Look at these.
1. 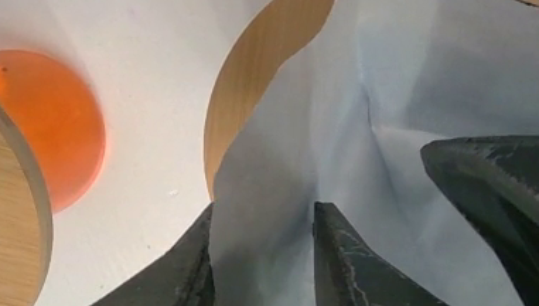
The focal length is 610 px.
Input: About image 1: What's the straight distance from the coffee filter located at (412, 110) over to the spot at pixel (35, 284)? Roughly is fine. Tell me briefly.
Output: Estimated: 0.13 m.
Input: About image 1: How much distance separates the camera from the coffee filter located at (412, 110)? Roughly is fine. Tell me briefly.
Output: I'd say 0.15 m.
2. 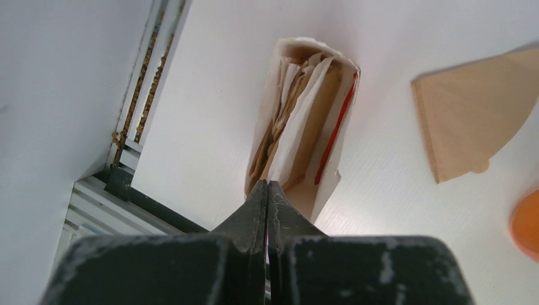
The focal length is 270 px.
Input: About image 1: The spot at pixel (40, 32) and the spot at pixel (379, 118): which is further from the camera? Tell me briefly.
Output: It's the spot at pixel (40, 32).
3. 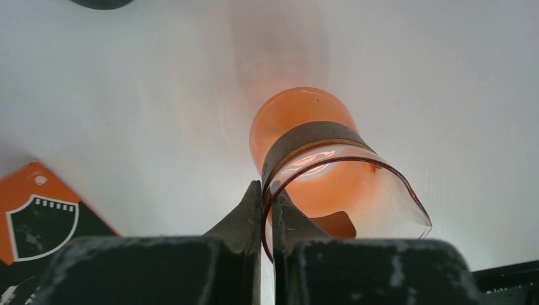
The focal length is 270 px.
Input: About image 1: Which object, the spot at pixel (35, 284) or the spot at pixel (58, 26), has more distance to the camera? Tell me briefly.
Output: That's the spot at pixel (58, 26).
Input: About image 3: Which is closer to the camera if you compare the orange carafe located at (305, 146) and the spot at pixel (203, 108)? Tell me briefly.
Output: the orange carafe located at (305, 146)
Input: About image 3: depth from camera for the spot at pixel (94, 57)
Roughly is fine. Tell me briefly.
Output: 0.25 m, roughly.
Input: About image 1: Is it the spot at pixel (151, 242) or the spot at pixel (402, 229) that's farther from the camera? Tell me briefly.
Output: Farther: the spot at pixel (151, 242)
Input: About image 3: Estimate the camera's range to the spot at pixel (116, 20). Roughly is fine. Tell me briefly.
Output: 0.24 m.
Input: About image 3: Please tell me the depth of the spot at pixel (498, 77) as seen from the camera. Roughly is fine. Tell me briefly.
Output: Depth: 0.29 m.
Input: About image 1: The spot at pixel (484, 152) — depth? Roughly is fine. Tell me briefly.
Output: That's 0.12 m.
